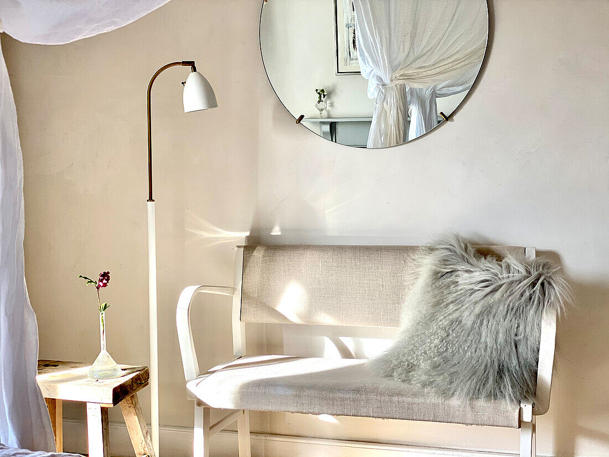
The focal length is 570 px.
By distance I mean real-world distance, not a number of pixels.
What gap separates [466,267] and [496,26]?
0.90 metres

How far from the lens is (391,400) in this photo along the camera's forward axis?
66.2 inches

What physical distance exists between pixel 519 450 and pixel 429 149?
1180 mm

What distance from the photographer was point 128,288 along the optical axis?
8.11 feet

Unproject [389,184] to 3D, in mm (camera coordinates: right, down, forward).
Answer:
(331, -172, 2230)

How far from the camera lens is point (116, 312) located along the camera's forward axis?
8.18 feet

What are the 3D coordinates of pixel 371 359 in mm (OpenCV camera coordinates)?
(232, 455, 1994)

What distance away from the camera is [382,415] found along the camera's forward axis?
5.54 ft

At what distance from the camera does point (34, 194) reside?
2.54 m

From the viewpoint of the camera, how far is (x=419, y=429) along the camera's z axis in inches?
87.9

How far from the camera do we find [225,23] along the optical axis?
2.31 meters

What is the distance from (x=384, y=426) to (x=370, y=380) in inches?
22.0

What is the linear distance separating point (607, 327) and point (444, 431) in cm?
71

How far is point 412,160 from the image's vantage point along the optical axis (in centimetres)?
221

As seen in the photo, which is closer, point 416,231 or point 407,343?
point 407,343

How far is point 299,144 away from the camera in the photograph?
229cm

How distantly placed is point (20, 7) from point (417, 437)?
1.96 metres

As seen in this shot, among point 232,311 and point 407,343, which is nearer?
point 407,343

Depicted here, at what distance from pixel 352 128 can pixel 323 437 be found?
125cm

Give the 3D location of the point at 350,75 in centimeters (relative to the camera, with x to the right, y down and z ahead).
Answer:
(18, -59, 221)
